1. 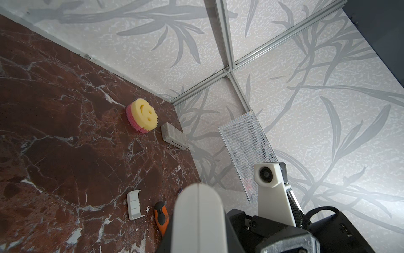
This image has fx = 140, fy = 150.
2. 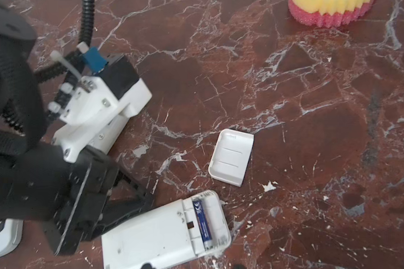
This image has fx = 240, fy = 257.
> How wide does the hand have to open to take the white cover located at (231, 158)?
Somewhere near 3.9 centimeters.
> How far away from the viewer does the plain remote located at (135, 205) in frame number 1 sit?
It's 32.2 centimeters away.
